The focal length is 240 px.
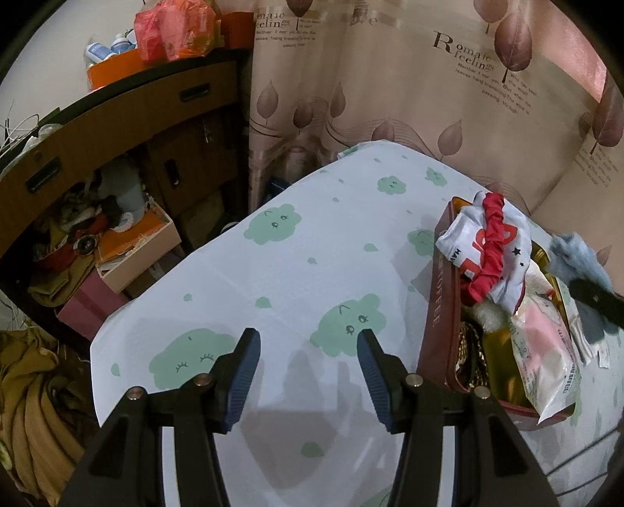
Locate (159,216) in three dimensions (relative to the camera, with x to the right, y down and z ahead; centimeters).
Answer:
(-47.5, -16.8, 65.1)

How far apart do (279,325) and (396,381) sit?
115 millimetres

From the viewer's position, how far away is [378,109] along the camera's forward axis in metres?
0.431

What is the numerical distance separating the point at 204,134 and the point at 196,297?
1.968ft

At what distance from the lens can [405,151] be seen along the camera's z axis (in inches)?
16.94

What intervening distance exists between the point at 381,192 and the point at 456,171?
25.8cm

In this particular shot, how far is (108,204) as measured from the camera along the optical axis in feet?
1.816

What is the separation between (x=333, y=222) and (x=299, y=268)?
2.87 inches

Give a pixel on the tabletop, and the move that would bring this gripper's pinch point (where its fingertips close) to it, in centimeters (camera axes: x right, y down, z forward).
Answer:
(312, 242), offset (0.4, -6.0, 10.1)

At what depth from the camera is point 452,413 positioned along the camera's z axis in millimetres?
61

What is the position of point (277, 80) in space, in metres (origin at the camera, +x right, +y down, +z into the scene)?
(-0.066, -0.405, 0.396)

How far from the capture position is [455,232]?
16.7 centimetres

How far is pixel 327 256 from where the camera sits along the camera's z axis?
0.223 metres

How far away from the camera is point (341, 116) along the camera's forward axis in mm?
455

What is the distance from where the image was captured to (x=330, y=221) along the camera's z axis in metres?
0.253

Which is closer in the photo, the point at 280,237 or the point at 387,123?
the point at 280,237

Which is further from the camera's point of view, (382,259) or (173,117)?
(173,117)

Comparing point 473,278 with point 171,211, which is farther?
point 171,211
